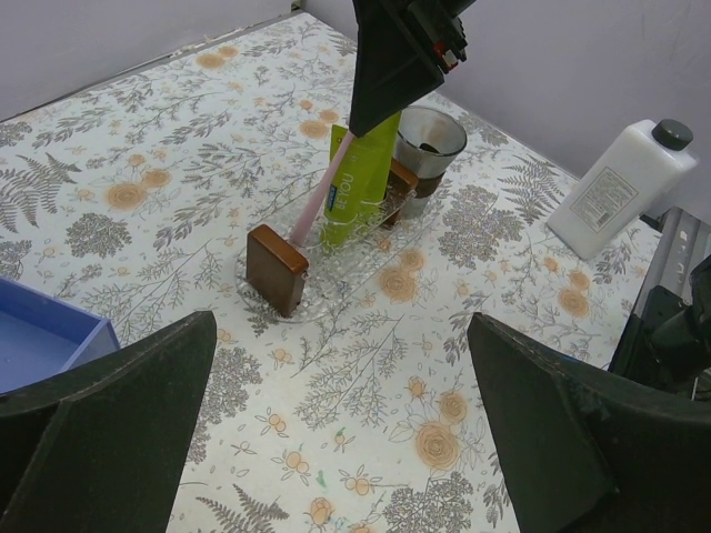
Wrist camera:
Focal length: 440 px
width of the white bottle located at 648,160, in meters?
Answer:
0.076 m
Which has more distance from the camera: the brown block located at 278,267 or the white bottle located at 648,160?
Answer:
the white bottle
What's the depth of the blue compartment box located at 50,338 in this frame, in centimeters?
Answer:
37.0 cm
